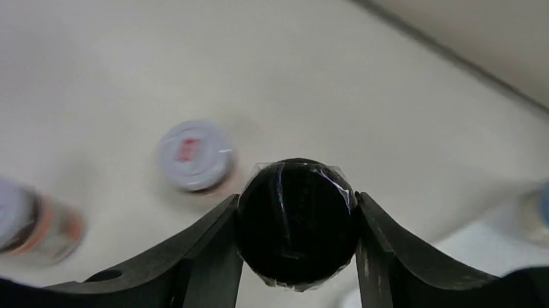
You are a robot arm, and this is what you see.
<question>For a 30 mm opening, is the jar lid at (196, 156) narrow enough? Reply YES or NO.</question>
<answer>NO.</answer>
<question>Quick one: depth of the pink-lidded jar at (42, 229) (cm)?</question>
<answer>33.1</answer>
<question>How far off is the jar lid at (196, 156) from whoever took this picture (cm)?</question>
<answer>31.9</answer>
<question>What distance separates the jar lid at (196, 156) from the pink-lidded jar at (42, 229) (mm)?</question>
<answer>153</answer>
